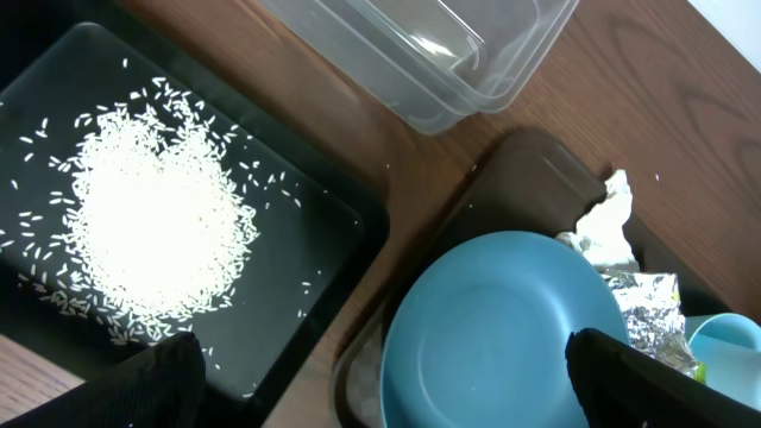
After going 5.6 inches forward, am I still short of the black tray at pixel (326, 237)? Return a boolean. True
Which side of the fingers is the wide blue bowl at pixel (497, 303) on, and how far over? Right 3.7 inches
Is the gripper going to be short of the wide blue bowl even after moving 10 inches in the direction it points? Return a boolean. False
How far left or right should I steer the arm to line up with the black tray at pixel (326, 237)? Left 1.7 inches
